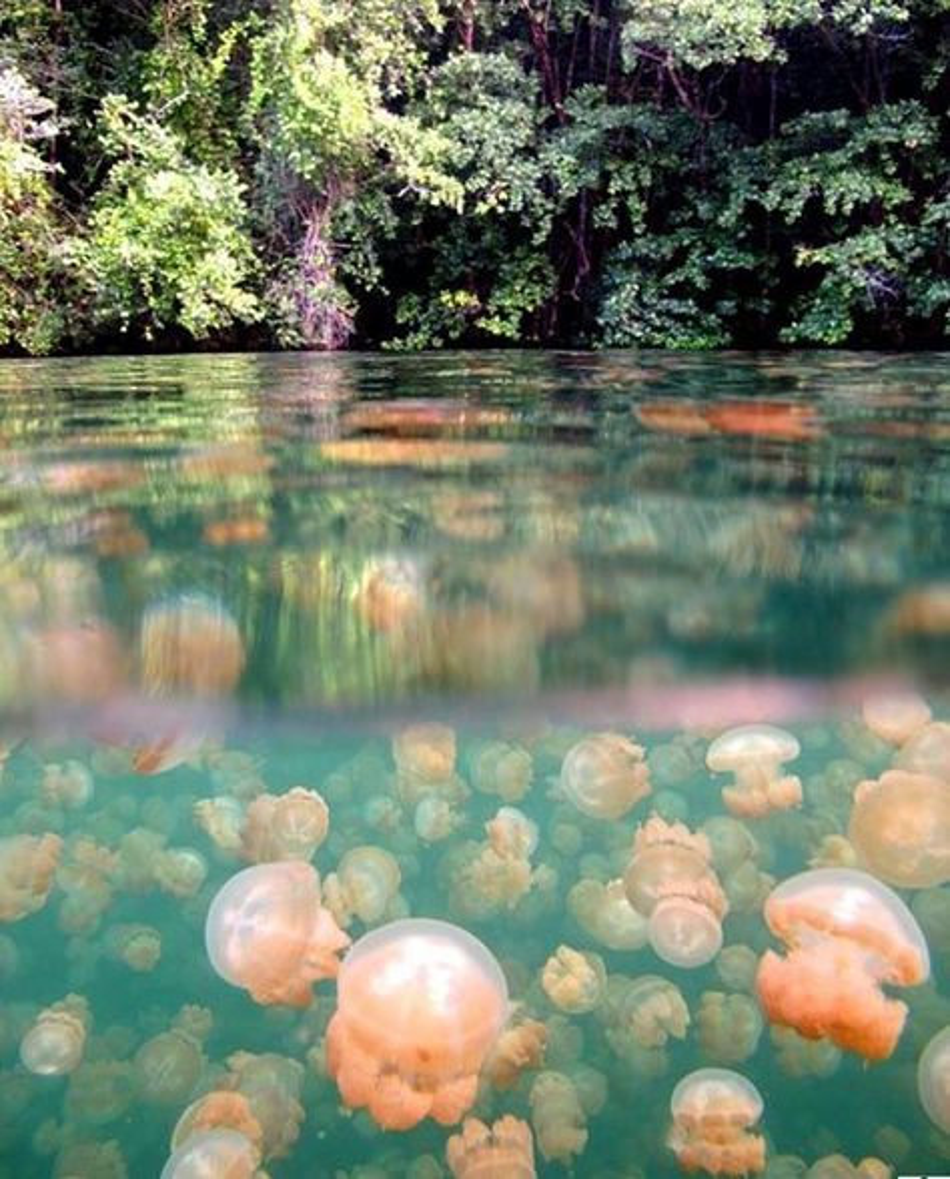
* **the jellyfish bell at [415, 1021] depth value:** 104.7 cm
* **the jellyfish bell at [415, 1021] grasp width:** 11.0 cm
